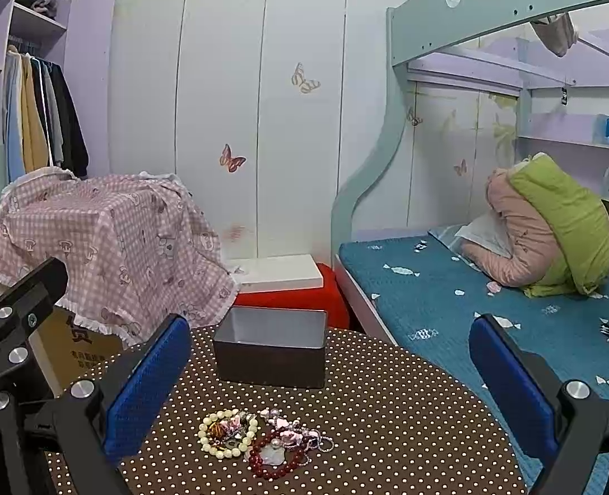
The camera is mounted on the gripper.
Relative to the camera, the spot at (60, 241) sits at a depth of 84.9cm.
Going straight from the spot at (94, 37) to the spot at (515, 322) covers 213.0cm.
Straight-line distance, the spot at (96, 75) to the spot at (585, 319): 229.2cm.
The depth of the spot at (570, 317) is 96.8cm.
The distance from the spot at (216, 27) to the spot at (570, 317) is 193.5cm.
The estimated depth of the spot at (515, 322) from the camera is 100.5cm.
